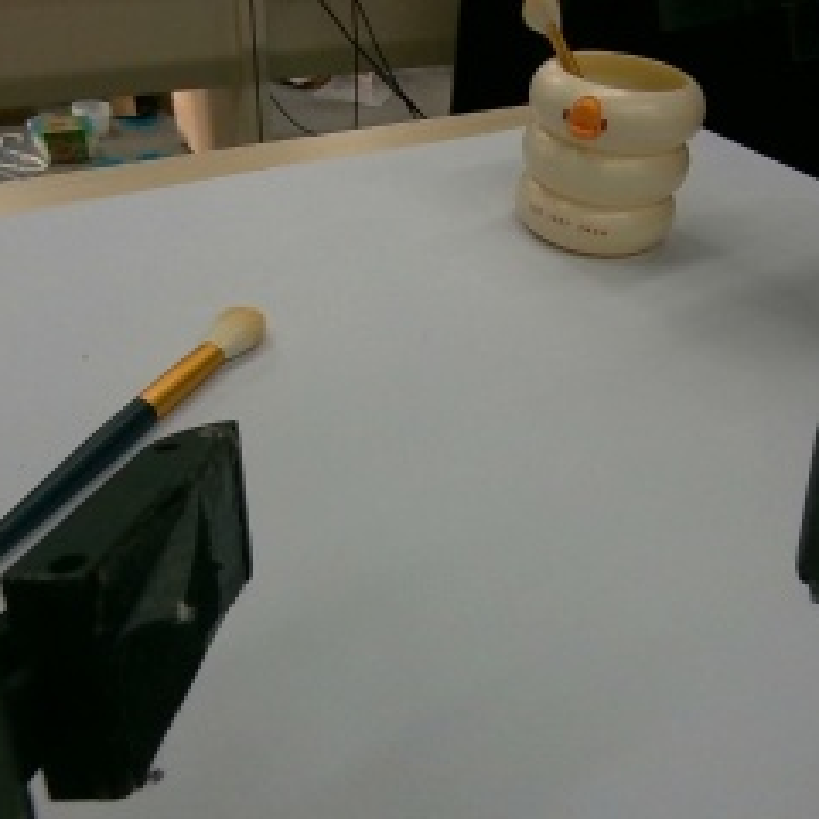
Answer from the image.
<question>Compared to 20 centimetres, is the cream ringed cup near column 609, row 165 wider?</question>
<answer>nope</answer>
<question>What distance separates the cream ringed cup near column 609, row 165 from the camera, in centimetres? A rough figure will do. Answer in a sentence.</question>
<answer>Looking through the camera, the cream ringed cup near column 609, row 165 is about 42 centimetres away.</answer>
